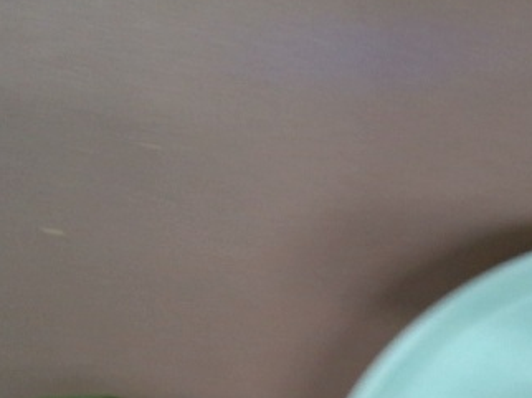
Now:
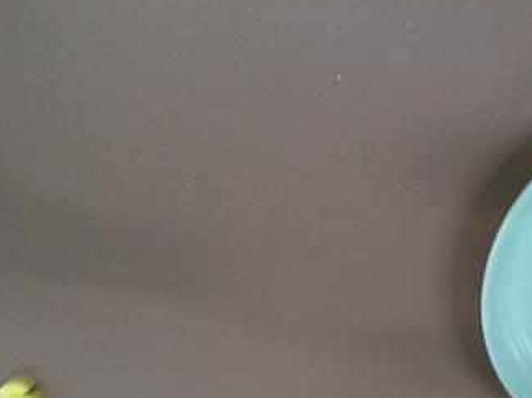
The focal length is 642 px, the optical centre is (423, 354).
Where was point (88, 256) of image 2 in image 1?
out of view
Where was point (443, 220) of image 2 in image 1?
out of view
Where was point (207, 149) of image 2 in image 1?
out of view
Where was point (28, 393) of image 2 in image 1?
out of view
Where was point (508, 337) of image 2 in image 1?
out of view
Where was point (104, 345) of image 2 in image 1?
out of view
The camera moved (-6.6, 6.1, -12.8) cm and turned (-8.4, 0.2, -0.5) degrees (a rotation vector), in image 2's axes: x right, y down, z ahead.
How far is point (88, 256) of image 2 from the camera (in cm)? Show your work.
Match in image 1: out of view, so can't triangulate
Depth by eye ≈ 34.4 cm
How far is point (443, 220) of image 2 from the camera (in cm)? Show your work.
Match in image 1: out of view, so can't triangulate
Depth by eye ≈ 33.4 cm
